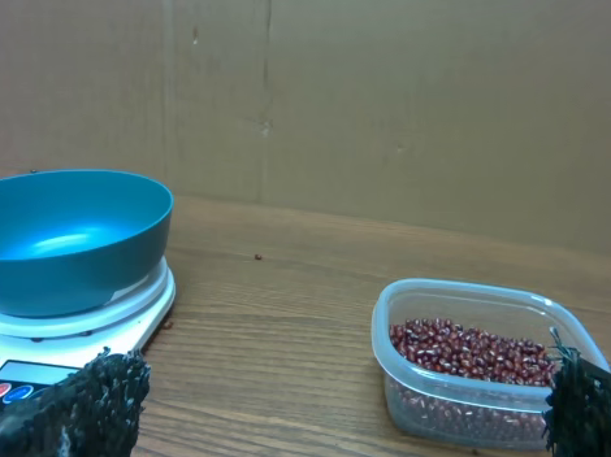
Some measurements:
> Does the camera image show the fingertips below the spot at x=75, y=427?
No
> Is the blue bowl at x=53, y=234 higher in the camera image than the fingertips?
Yes
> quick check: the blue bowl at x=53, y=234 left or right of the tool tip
Left
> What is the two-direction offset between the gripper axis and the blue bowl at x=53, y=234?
283 mm left / 101 mm down
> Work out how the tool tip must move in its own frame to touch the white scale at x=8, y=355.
244 mm left / 136 mm down / 156 mm forward
